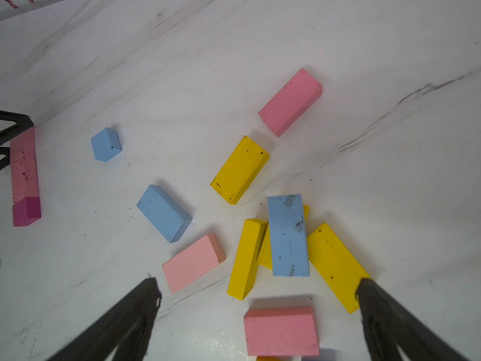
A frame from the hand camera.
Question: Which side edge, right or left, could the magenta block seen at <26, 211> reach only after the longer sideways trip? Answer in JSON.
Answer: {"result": "right"}

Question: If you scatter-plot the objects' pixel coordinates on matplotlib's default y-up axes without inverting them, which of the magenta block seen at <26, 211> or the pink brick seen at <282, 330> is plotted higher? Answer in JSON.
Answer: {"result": "the pink brick"}

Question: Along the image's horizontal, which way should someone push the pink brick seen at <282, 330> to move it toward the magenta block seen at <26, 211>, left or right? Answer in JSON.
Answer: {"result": "left"}

